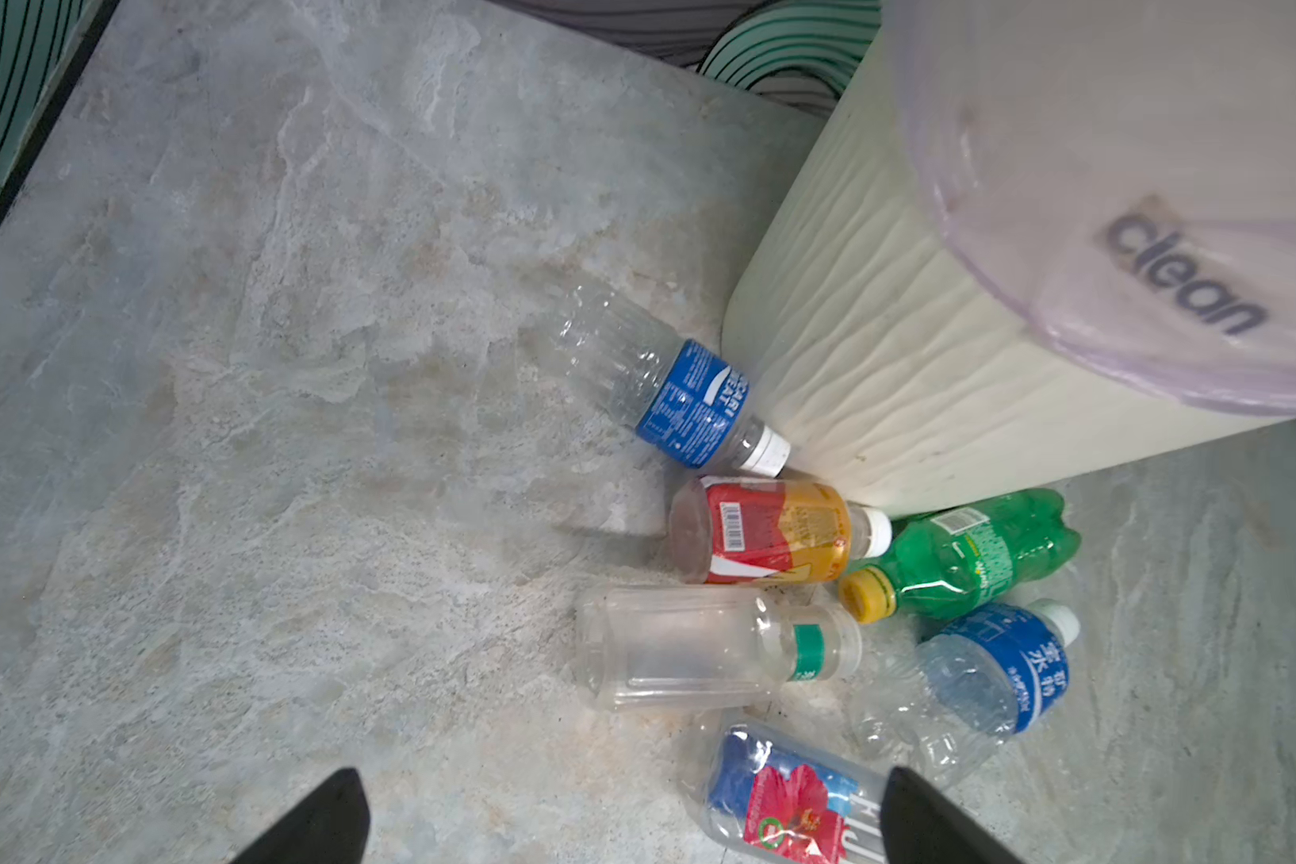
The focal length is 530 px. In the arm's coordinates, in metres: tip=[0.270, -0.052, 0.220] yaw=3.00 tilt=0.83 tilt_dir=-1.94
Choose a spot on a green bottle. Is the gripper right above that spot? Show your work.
Green bottle: pixel (965, 554)
Where the gripper would land: (525, 718)
Error right in the image ≈ 0.256 m
Error up in the image ≈ 0.084 m
Image right, in the arm's axes = (cos(yaw), sin(yaw)) = (cos(3.00), sin(3.00)) = (-0.990, 0.141)
Image up, in the arm's axes = (-sin(yaw), cos(yaw)) = (-0.141, -0.990)
Move = error right * image right + error up * image up = 0.256 * (-0.990, 0.141) + 0.084 * (-0.141, -0.990) = (-0.265, -0.047) m
Target = tip + move = (0.270, -0.052) + (-0.265, -0.047) = (0.005, -0.099) m
Length of the move = sqrt((-0.265)^2 + (-0.047)^2) = 0.269 m
Lined up (within 0.02 m)? 0.269 >= 0.02, so no
